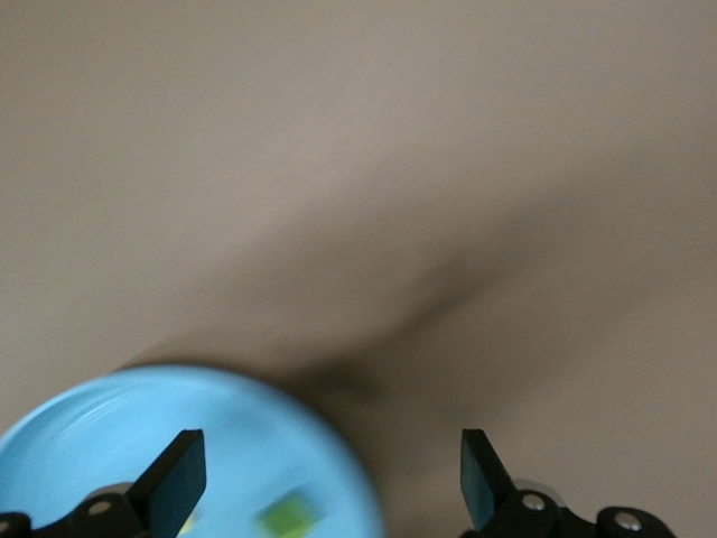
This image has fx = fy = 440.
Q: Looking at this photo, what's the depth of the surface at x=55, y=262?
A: 0.210 metres
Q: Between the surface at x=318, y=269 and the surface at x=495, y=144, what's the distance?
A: 0.103 metres
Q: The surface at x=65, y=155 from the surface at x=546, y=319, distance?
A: 0.246 metres
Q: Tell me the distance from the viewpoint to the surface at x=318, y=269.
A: 0.213 metres
